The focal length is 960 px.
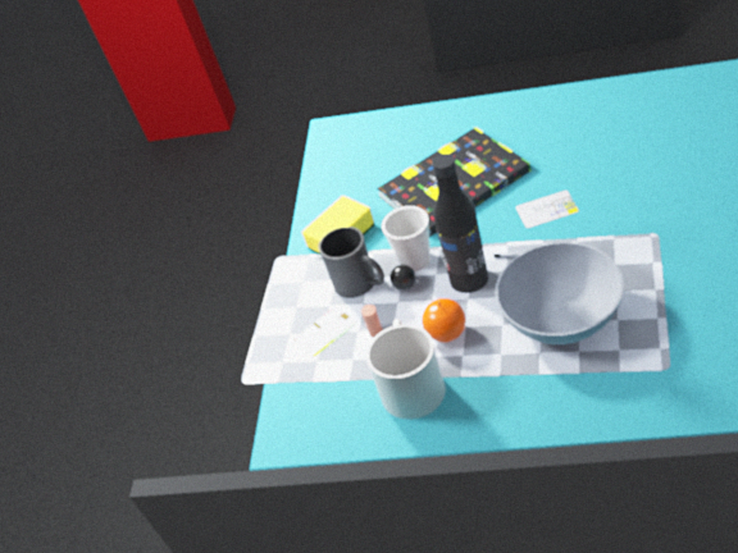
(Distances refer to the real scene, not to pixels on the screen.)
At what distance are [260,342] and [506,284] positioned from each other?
14.94 inches

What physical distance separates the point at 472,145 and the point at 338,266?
0.368 m

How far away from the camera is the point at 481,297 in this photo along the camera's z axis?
1.401 meters

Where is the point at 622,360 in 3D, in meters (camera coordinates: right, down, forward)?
(0.338, 0.112, 1.266)

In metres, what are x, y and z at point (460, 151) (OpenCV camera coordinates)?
(0.155, -0.212, 1.618)

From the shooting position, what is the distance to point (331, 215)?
5.067ft

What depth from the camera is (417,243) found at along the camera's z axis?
1.420m

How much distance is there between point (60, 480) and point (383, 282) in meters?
1.294

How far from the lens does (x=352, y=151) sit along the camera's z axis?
5.625 ft

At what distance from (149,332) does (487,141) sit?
134.8 cm

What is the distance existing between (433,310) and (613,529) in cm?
45.1

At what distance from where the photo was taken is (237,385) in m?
2.426

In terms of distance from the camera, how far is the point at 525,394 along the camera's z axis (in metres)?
1.263

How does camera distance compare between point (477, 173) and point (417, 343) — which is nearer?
point (417, 343)

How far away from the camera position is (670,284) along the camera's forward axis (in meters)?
1.336

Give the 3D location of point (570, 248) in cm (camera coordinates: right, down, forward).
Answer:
(28.8, -3.9, 135.5)

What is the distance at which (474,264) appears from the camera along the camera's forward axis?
137.5cm

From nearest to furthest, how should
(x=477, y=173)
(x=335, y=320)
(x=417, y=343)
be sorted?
(x=417, y=343), (x=335, y=320), (x=477, y=173)

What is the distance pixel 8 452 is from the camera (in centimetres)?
244.9

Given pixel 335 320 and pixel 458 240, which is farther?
pixel 335 320

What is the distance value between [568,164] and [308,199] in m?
0.444

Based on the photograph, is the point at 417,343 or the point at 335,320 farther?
the point at 335,320

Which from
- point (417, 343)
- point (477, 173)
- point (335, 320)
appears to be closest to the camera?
point (417, 343)
